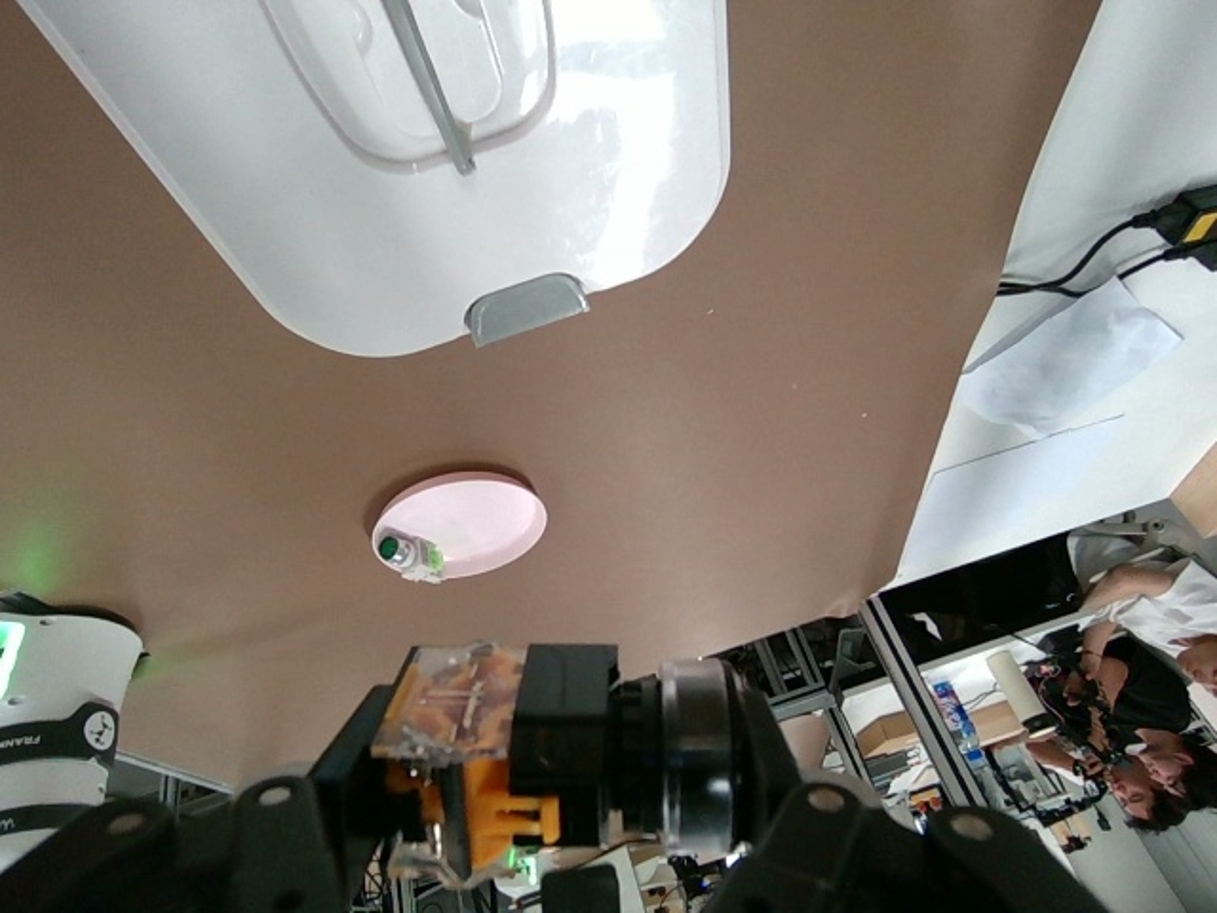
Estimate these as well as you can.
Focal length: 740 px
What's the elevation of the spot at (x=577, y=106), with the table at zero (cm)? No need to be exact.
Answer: It's 15 cm up.
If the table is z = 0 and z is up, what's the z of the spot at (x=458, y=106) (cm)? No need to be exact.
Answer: It's 15 cm up.
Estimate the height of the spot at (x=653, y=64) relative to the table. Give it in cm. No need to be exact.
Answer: Its height is 15 cm.
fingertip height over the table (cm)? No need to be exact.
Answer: The drop is 40 cm.
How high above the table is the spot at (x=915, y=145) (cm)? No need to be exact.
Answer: Its height is 0 cm.
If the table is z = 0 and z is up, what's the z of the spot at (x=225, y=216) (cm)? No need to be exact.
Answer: It's 15 cm up.
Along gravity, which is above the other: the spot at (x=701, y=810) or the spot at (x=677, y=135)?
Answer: The spot at (x=701, y=810) is higher.
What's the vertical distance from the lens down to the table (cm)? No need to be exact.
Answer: The camera is at 45 cm.
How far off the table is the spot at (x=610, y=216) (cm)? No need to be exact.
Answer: Its height is 15 cm.
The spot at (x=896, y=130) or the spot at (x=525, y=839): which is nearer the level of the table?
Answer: The spot at (x=896, y=130) is lower.
